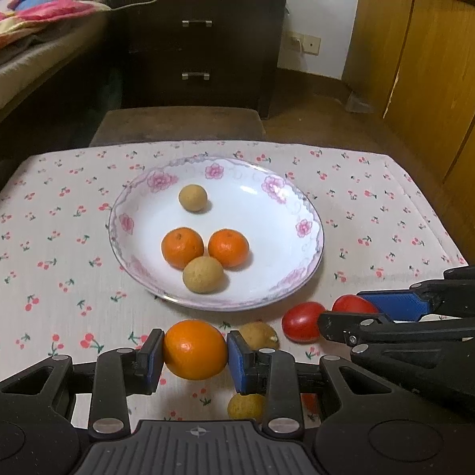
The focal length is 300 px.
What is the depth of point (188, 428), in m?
0.061
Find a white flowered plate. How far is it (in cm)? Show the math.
Pixel: (282, 222)
Edge pixels: (108, 223), (323, 245)
Size in pixels = √((323 − 108)² + (245 − 223)²) = 216 px
True size ≈ 18.2 cm
Depth = focal length × true size / size in pixels = 300 × 18.2 / 216 = 25.3 cm
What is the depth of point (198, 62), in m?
0.823
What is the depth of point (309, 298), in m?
0.242
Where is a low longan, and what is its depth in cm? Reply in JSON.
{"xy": [245, 405], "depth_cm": 17.1}
